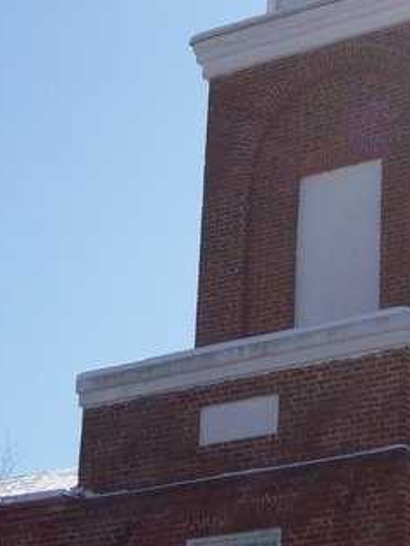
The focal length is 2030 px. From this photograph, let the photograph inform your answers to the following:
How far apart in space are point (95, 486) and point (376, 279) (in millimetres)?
4176

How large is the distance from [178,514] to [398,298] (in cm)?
374

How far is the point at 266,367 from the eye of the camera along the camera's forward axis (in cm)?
2274

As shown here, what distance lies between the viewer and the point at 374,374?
71.0ft

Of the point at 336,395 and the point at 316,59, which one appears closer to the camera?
the point at 336,395

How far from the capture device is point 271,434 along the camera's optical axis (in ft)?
73.5

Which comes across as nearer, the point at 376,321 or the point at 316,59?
the point at 376,321

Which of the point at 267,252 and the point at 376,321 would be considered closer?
the point at 376,321

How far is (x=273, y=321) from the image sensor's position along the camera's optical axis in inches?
993

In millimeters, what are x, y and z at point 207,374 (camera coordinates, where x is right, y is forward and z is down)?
(30, 23278, 1161)

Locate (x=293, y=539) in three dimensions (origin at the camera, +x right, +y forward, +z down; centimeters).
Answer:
(94, 2154, 282)

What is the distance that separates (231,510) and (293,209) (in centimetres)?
489

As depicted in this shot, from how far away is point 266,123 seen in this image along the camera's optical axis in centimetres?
2640

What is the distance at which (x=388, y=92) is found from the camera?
25415mm

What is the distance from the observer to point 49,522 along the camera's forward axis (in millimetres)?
23997

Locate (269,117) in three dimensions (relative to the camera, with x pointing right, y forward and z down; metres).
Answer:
(0.84, 26.40, -2.02)

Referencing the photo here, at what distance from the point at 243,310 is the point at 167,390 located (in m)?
2.22

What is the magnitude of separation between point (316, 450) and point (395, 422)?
1084 millimetres

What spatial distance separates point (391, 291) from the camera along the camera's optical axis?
2418cm

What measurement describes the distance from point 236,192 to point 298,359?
4.40 metres

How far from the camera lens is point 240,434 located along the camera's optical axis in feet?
74.6
